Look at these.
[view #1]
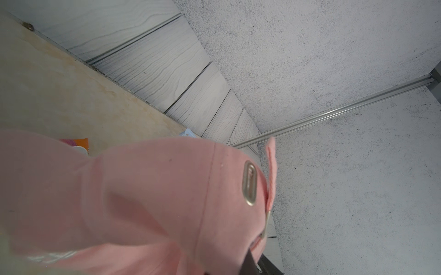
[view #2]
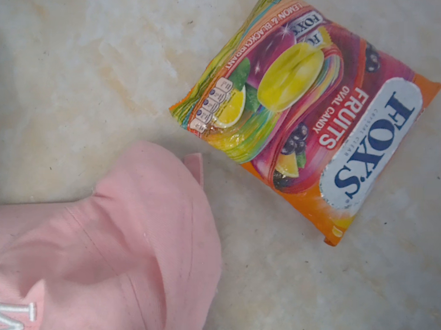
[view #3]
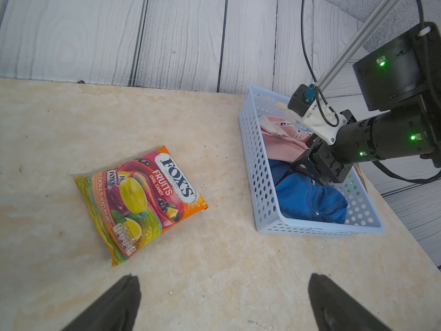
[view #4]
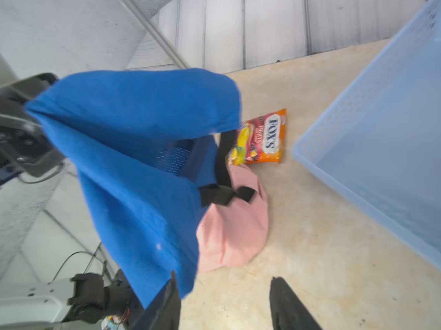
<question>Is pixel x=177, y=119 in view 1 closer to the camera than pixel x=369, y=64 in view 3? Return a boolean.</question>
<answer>false</answer>
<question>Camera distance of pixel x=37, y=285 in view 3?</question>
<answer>191 millimetres</answer>
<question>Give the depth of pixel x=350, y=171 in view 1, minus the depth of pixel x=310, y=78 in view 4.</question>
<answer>189 millimetres</answer>
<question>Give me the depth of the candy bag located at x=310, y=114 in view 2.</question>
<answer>233 millimetres</answer>
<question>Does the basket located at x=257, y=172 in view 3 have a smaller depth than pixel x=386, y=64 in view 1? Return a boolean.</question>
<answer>true</answer>
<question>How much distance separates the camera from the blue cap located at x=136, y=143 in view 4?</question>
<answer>132 millimetres</answer>
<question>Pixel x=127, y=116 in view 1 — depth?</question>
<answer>409 millimetres</answer>
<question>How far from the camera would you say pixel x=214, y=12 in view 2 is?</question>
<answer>266 millimetres</answer>
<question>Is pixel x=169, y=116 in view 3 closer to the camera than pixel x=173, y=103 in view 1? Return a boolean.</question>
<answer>true</answer>
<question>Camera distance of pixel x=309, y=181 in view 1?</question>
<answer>693 millimetres</answer>
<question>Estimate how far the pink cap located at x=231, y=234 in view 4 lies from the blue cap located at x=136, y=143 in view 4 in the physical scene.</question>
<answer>254 millimetres</answer>
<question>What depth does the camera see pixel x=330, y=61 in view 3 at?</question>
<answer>649 millimetres</answer>
